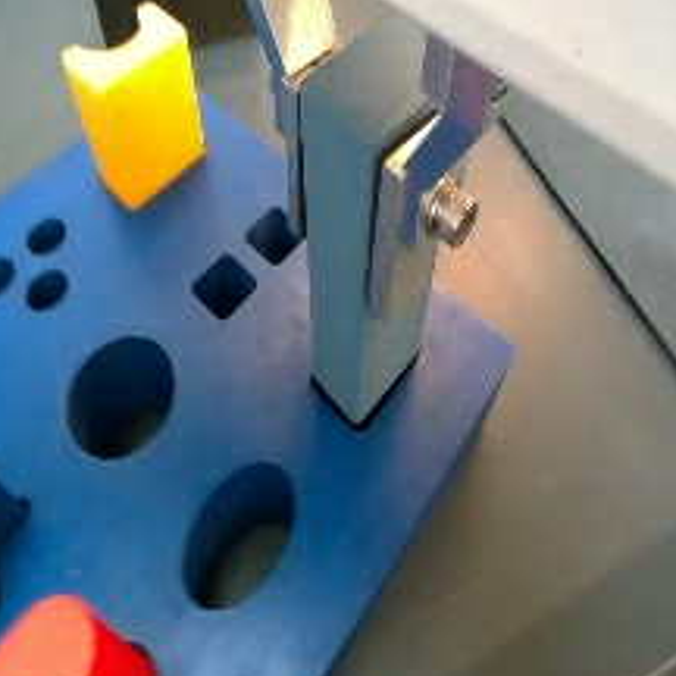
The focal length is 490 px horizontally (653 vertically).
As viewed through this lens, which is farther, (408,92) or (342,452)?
(342,452)

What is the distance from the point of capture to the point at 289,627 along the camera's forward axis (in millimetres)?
156

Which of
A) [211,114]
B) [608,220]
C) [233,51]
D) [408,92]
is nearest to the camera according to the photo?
[408,92]

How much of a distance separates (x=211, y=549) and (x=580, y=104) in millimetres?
176

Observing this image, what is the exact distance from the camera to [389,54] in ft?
0.433

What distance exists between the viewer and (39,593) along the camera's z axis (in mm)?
157

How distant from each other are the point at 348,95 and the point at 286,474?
0.341 ft

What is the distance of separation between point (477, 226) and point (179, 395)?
0.675ft

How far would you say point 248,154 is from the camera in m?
0.260

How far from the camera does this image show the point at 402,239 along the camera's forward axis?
0.128m

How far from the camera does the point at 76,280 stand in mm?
217

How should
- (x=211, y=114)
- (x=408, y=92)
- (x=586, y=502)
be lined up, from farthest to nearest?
(x=211, y=114)
(x=586, y=502)
(x=408, y=92)

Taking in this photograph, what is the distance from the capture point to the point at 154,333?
0.206 metres

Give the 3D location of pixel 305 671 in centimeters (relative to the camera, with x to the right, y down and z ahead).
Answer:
(-1.0, 7.8, 15.1)

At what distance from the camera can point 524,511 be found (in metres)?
0.232

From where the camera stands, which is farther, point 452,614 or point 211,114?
point 211,114

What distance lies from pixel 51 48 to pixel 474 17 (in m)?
0.423

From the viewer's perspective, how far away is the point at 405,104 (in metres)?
0.123

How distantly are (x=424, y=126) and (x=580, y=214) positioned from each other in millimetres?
233

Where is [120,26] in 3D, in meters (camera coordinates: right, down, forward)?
(-0.161, -0.173, 0.358)

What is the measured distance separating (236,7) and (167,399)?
267 mm

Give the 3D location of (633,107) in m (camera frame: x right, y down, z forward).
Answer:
(0.037, -0.021, 0.062)

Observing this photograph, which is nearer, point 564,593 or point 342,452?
point 342,452
